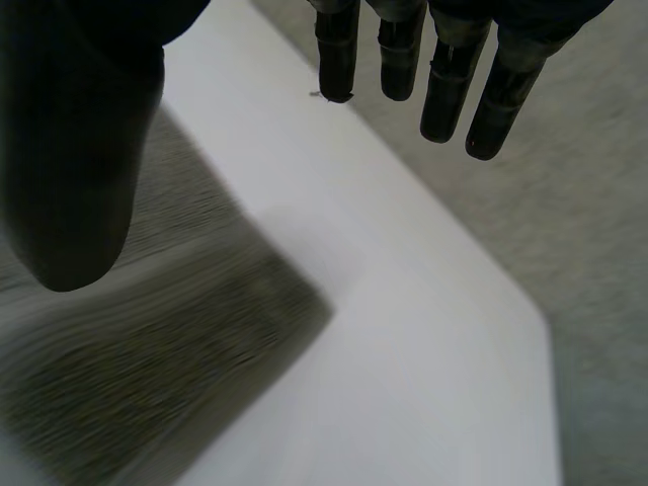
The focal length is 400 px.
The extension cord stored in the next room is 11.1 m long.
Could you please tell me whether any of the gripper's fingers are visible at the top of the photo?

Yes, they are.

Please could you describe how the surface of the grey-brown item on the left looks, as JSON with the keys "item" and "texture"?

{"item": "grey-brown cloth-like item", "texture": "streaky and blurred"}

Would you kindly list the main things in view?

Dark robot fingers, a white surface, a grey-brown cloth-like item, and the floor

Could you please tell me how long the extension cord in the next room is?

11.1 m

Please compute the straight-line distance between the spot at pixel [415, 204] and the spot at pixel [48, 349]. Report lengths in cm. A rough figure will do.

49 centimetres

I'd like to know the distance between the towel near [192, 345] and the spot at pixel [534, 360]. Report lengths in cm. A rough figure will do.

47 centimetres

